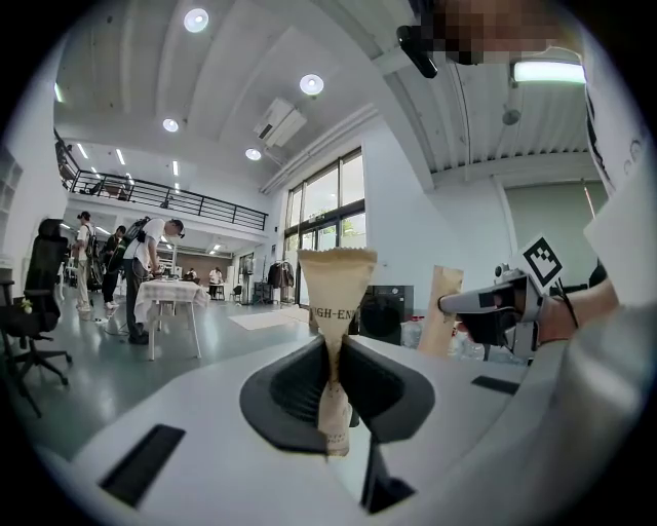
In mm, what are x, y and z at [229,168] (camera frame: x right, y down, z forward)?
(-3822, -3617, 4837)

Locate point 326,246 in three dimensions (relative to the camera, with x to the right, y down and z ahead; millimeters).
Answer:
(-45, -435, 4016)

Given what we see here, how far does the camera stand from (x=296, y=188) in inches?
214.17

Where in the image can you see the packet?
[336, 292]

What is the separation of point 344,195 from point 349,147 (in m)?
1.417

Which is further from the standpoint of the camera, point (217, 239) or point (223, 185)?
point (217, 239)

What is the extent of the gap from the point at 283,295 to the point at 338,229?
292.4 cm

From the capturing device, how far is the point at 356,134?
3.283 meters

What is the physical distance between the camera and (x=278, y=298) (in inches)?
201.40

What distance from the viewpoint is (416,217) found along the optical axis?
226.5cm

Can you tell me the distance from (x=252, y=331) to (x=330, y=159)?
15.483 feet

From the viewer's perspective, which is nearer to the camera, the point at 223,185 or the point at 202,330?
the point at 202,330

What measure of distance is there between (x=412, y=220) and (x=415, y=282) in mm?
999

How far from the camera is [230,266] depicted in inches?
261.35

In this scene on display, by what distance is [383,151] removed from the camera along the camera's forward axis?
8.980 feet

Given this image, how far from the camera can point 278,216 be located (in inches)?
212.50

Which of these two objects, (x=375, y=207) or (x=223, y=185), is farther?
(x=223, y=185)

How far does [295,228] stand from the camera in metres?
5.019
